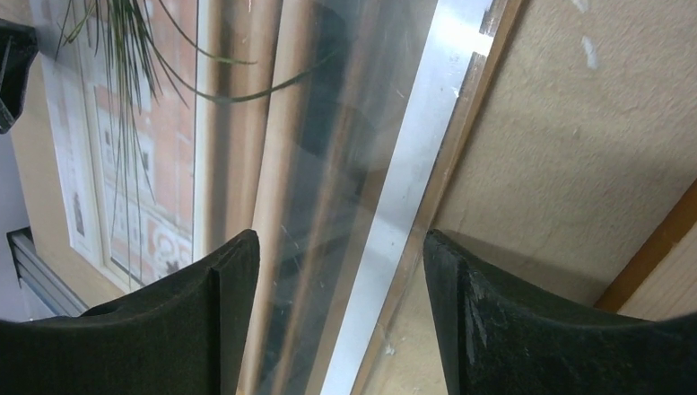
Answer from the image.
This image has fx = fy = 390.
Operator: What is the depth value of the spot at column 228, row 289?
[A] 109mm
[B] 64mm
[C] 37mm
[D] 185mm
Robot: [A]
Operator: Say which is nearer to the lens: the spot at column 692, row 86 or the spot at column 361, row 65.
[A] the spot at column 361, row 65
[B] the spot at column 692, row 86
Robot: [B]
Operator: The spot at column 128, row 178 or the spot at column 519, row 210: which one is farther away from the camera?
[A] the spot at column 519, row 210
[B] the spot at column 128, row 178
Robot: [B]
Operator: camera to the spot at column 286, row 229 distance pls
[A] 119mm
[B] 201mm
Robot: [B]
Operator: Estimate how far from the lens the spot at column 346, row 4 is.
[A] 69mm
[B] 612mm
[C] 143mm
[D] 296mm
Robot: [C]
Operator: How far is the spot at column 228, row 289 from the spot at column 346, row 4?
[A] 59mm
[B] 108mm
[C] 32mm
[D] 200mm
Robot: [B]
